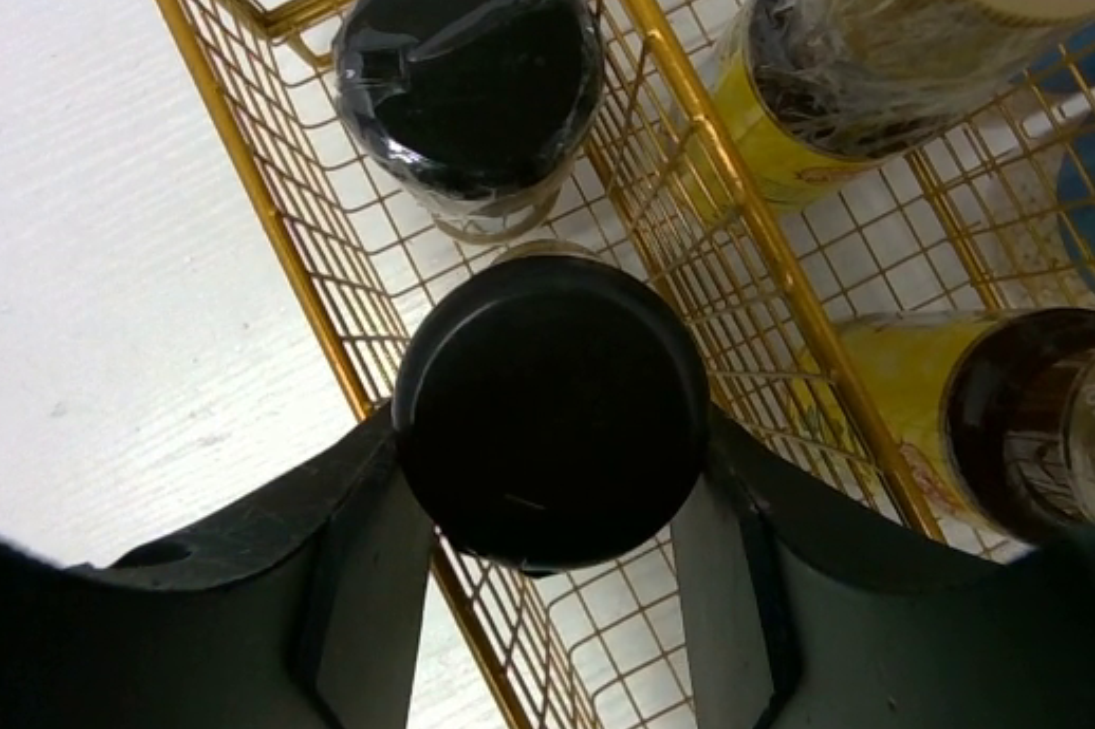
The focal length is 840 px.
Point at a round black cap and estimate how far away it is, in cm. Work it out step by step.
Location: (550, 394)
Opposite edges: (394, 414), (707, 414)
Span in the image = 707 - 394 = 313 px
Physical span ≈ 4.2 cm
Distance = focal length * physical span / span in the image = 840 * 4.2 / 313 = 11.3 cm
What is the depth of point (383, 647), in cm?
10.5
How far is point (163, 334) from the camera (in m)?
0.268
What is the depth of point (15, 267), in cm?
27.1
